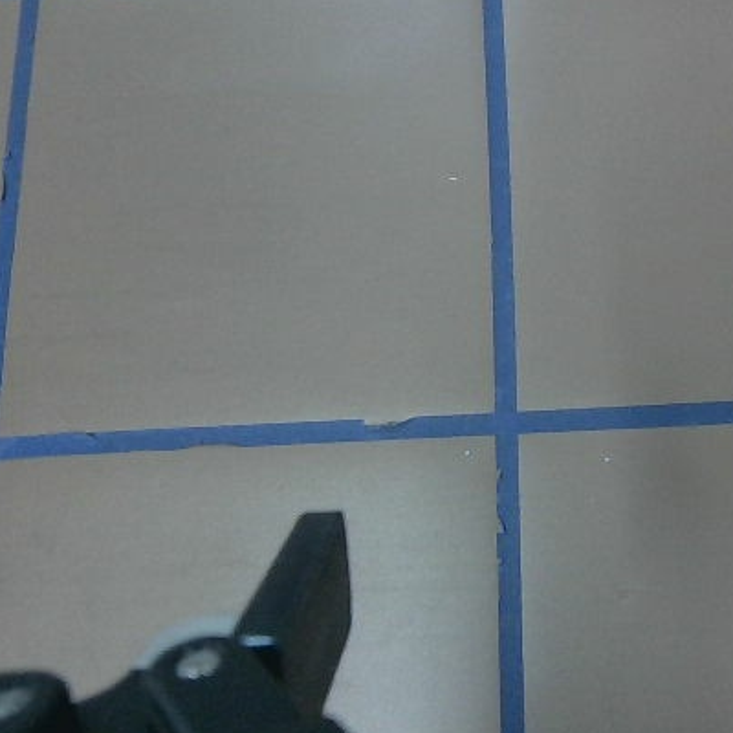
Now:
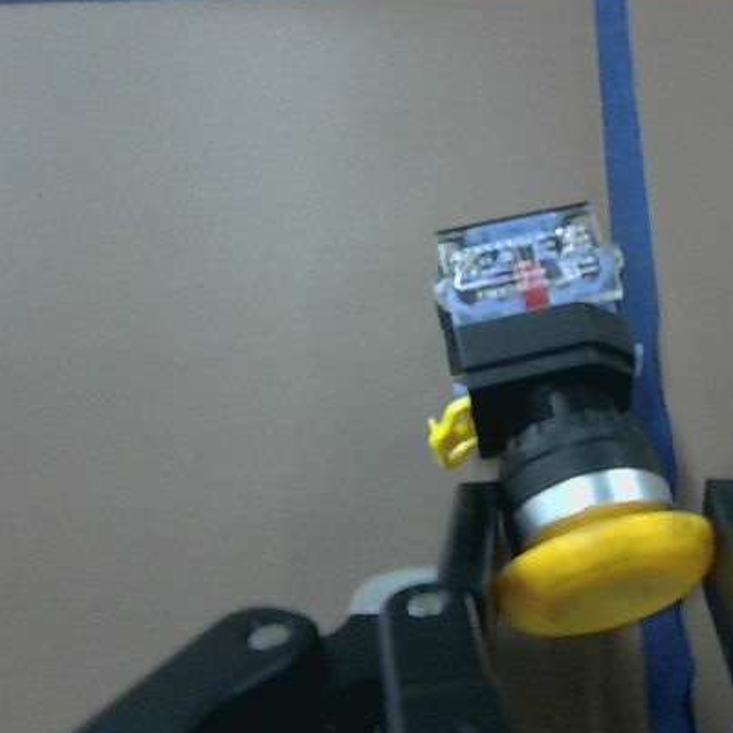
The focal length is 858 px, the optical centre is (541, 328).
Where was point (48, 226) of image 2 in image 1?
[702, 97]
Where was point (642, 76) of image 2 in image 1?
out of view
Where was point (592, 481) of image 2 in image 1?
out of view
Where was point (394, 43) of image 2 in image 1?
out of view
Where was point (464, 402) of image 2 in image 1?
out of view
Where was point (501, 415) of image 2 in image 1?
out of view
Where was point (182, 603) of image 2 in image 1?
out of view
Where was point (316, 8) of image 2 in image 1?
out of view
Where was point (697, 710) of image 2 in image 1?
out of view
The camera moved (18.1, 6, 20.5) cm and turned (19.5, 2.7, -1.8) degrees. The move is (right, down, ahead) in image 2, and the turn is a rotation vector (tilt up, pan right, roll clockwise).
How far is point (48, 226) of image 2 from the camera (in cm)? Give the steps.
Same point in image 1: (702, 97)
Lens distortion: small
With the camera's turn undone = (702, 97) rotated by (-19.5, -2.7, 1.8) degrees = (658, 399)
Parallax in x = 658 - 48 = 610 px
Pixels from centre = 658 - 541 = 117 px
Depth = (focal length × move right - pixels from centre × move ahead) / parallax = (858 × 18.1 - 117 × 20.5) / 610 = (15529.8 - 2398.5) / 610 = 13131.3 / 610 = 21.5 cm
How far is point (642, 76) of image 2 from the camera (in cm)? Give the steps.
Same point in image 1: out of view, so can't triangulate
Estimated depth ≈ 23.9 cm
